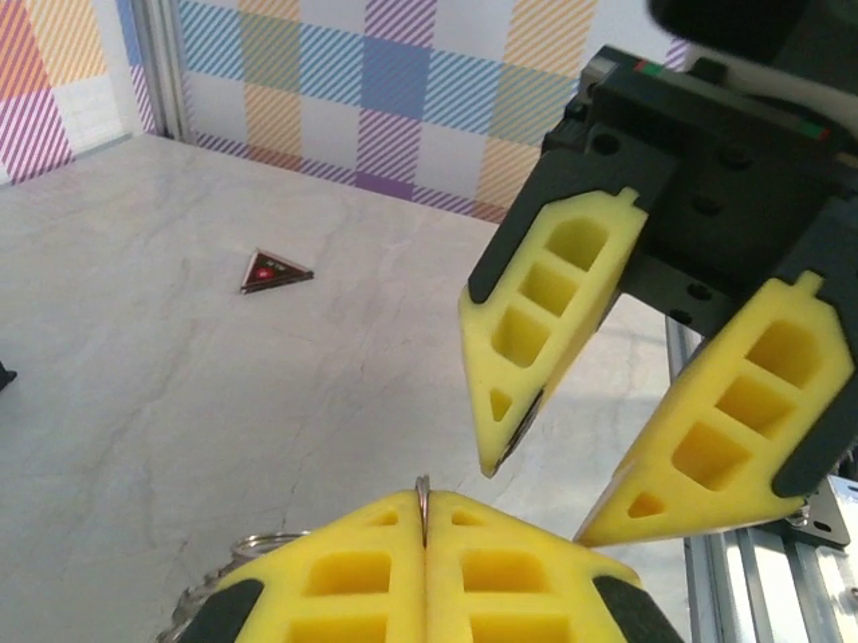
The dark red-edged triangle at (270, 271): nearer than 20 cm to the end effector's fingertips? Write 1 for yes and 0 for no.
0
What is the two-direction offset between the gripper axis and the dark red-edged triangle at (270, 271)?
left: 14.2 cm, down: 10.0 cm
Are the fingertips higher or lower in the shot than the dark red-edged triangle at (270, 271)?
lower
